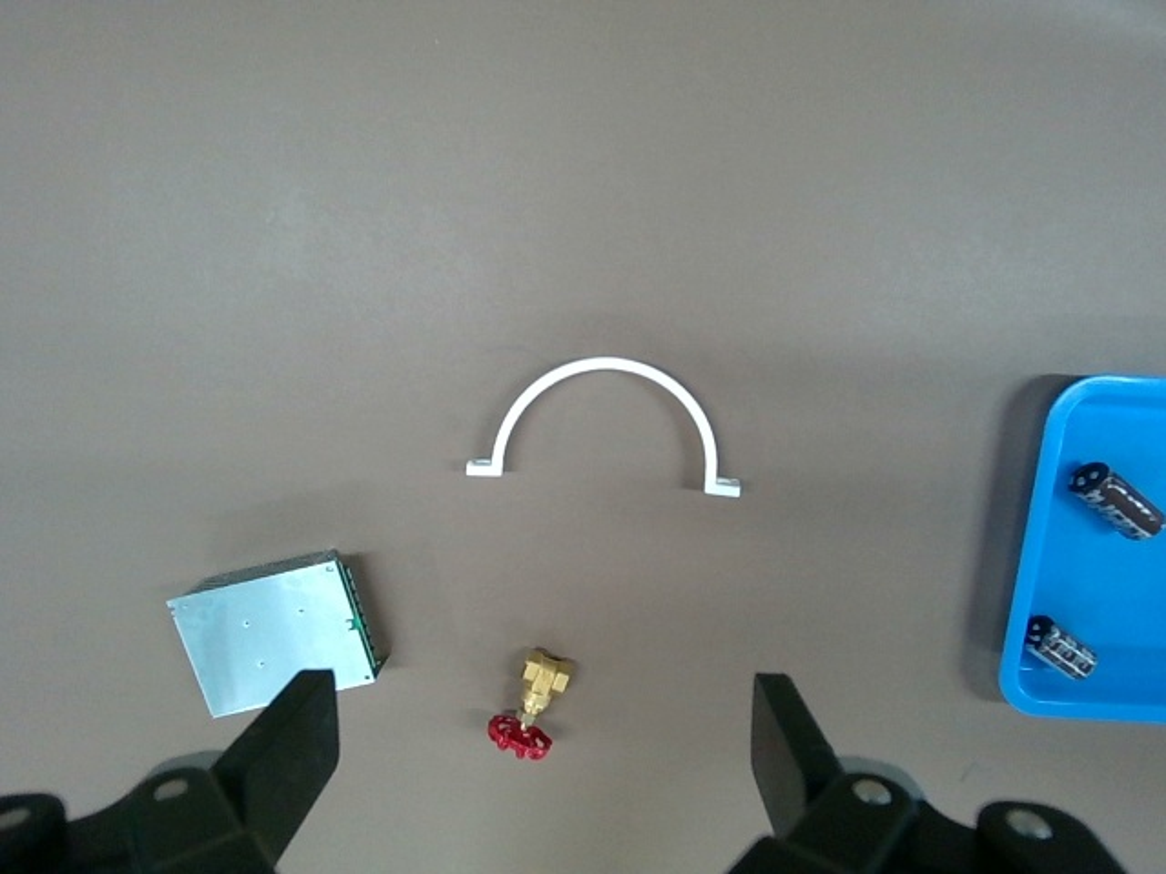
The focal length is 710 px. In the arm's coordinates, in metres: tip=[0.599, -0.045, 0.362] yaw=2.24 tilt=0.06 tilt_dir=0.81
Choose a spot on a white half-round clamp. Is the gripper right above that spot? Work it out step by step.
White half-round clamp: at (722, 487)
Where the gripper would land: (570, 453)
Offset right in the image: about 0.109 m
Offset up in the image: about -0.022 m
Image right, in the arm's axes = (cos(yaw), sin(yaw)) = (cos(2.24), sin(2.24)) = (-0.620, 0.784)
Image up, in the arm's axes = (-sin(yaw), cos(yaw)) = (-0.784, -0.620)
Move = offset right * image right + offset up * image up = 0.109 * (-0.620, 0.784) + (-0.022) * (-0.784, -0.620) = (-0.050, 0.099) m
Goal = tip + move = (0.599, -0.045) + (-0.050, 0.099) = (0.549, 0.054) m
Distance to move = sqrt((-0.050)^2 + 0.099^2) = 0.111 m
Lined up (within 0.02 m)? 0.111 >= 0.02, so no
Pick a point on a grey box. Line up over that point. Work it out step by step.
Grey box: at (274, 619)
Where the gripper would land: (570, 453)
Offset right in the image: about -0.220 m
Offset up in the image: about -0.112 m
Image right, in the arm's axes = (cos(yaw), sin(yaw)) = (cos(2.24), sin(2.24)) = (-0.620, 0.784)
Image up, in the arm's axes = (-sin(yaw), cos(yaw)) = (-0.784, -0.620)
Move = offset right * image right + offset up * image up = -0.220 * (-0.620, 0.784) + (-0.112) * (-0.784, -0.620) = (0.224, -0.103) m
Goal = tip + move = (0.599, -0.045) + (0.224, -0.103) = (0.823, -0.148) m
Distance to move = sqrt(0.224^2 + (-0.103)^2) = 0.247 m
Lined up to begin with (within 0.02 m)? 0.247 >= 0.02, so no
